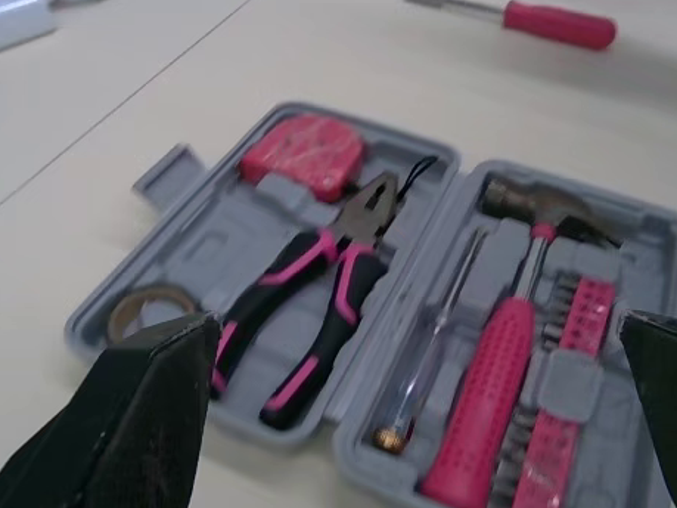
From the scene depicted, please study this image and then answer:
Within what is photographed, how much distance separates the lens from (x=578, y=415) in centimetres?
21.9

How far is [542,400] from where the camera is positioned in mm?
224

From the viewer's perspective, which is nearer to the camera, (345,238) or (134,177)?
(345,238)

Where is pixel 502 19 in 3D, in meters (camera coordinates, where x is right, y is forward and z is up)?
(0.131, 0.463, 0.186)

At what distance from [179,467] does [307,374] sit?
0.156m

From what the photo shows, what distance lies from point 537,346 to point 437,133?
163 mm

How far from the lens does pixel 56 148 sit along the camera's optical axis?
1.179 feet

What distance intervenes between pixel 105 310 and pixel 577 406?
20.3 cm

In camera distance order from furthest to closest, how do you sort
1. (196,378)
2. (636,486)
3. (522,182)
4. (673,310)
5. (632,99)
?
(632,99) > (522,182) > (673,310) > (636,486) > (196,378)

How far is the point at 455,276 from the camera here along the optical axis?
272 mm

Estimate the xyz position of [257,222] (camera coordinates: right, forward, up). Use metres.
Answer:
(-0.041, 0.303, 0.016)

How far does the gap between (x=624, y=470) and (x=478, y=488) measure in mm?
63

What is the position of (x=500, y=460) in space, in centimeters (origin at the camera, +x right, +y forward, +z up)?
(6.2, 21.7, -7.9)

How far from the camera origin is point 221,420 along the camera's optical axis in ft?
0.735

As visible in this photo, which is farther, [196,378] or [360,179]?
[360,179]

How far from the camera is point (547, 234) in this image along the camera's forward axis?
28.5 cm

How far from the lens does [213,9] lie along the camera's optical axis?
1.567 feet

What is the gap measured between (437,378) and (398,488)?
0.053 meters

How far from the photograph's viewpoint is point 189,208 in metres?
0.301

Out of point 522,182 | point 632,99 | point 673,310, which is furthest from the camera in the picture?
point 632,99

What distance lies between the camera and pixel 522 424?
224 mm

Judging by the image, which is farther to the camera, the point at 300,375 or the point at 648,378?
the point at 300,375

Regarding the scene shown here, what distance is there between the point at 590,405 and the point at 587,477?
27mm
